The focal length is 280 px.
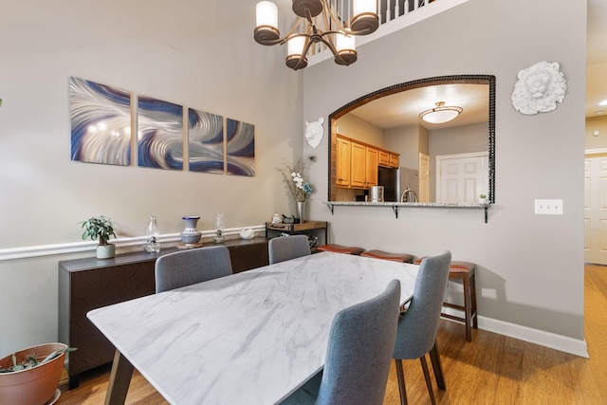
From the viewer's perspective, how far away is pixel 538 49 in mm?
2307

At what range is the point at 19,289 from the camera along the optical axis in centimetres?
184

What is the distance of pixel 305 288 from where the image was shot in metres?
1.38

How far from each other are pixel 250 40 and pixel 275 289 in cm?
301

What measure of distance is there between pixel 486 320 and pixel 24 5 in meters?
4.31

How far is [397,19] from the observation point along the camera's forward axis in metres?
3.06

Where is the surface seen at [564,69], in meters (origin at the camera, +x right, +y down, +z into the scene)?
(2.04, -1.04, 2.19)

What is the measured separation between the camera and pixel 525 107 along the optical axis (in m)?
2.34

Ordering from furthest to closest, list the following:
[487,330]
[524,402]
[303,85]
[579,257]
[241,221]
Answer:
1. [303,85]
2. [241,221]
3. [487,330]
4. [579,257]
5. [524,402]

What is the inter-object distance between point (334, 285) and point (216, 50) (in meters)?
2.72

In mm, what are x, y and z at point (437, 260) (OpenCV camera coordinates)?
(631, 272, 1318)

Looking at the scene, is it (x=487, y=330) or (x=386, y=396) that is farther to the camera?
(x=487, y=330)

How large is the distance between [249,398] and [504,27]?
3281 mm

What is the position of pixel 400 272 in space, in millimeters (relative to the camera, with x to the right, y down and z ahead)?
(582, 420, 1678)

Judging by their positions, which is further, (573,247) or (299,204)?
(299,204)

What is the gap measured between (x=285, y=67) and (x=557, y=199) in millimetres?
3211

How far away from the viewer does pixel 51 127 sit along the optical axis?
1.96m

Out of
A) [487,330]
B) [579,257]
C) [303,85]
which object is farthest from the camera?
[303,85]

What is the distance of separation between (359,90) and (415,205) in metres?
1.55

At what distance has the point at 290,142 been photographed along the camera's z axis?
3.76 m

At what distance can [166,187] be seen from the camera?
2559mm

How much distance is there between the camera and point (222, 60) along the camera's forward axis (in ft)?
9.77

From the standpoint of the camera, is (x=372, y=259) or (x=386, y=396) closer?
(x=386, y=396)
